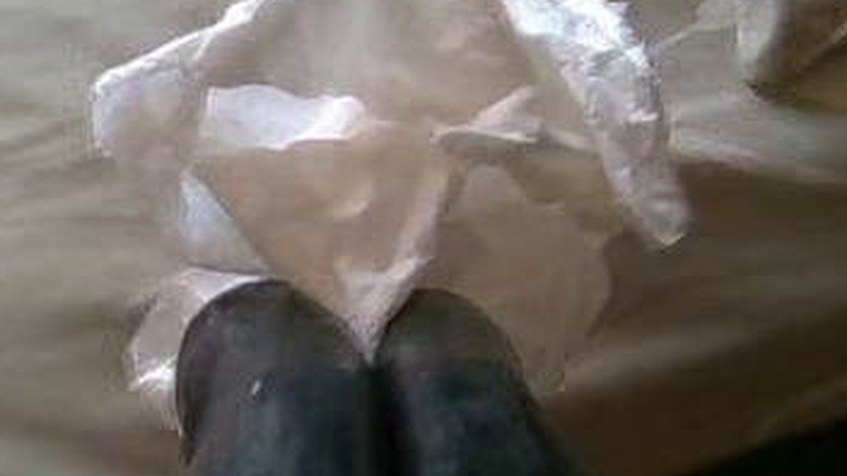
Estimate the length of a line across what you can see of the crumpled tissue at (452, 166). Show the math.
Actual size ≈ 5.3 cm
Edges: (155, 179), (668, 157)
Size in pixels = √((668 − 155)² + (179 − 157)²) = 513 px
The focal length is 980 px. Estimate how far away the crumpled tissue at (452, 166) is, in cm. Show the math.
Depth = focal length × actual size ÷ size in pixels = 980 × 5.3 ÷ 513 = 10.1 cm
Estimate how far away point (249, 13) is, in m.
0.102
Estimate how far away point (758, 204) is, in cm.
26.6
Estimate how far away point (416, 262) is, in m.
0.094
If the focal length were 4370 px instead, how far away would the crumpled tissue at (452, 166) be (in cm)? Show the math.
Depth = focal length × actual size ÷ size in pixels = 4370 × 5.3 ÷ 513 = 45.1 cm
